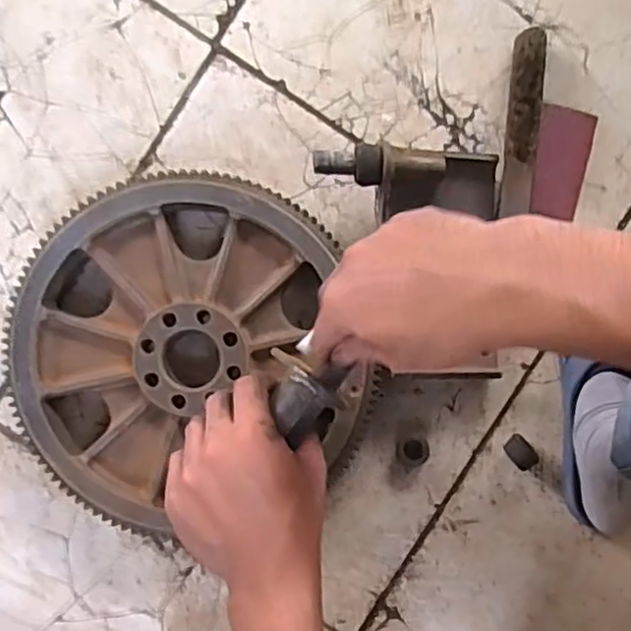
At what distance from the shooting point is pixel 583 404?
551mm

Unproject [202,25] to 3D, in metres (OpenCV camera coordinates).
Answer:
(-0.089, -0.249, 0.695)

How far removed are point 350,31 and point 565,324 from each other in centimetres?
50.5

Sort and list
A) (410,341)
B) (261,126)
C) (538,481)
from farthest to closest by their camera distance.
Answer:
1. (261,126)
2. (538,481)
3. (410,341)

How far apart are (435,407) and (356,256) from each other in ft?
1.074

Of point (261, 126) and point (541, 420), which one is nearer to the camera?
point (541, 420)

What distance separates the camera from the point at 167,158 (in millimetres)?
688

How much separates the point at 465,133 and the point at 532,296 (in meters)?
0.436

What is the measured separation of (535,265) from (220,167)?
46.5 centimetres

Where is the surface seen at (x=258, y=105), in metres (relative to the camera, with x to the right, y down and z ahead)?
(-0.041, -0.182, 0.683)

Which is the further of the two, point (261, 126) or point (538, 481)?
point (261, 126)

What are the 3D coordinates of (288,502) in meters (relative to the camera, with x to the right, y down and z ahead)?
(-0.013, 0.107, 0.368)

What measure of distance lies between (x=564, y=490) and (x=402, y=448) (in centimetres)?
16.1

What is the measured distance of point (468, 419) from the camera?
0.619 meters

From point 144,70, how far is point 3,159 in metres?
0.153

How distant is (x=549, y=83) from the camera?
638 mm

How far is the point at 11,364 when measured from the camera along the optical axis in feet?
2.097

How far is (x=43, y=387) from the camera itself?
2.076ft

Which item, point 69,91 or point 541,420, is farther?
point 69,91

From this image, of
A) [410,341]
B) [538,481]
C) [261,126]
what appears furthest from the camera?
[261,126]

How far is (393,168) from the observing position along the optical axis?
0.602m

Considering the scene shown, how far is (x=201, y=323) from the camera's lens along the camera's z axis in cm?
62.3

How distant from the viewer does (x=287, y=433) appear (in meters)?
0.393
